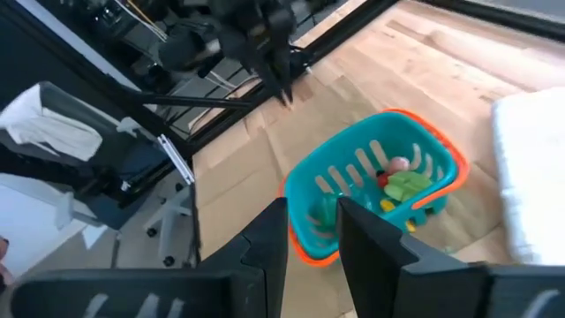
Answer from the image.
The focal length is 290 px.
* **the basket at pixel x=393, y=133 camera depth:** 44cm.
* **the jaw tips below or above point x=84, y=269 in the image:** Above.
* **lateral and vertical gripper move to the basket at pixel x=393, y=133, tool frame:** Right 15cm / down 6cm.
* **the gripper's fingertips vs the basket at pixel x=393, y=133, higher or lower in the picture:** Lower.
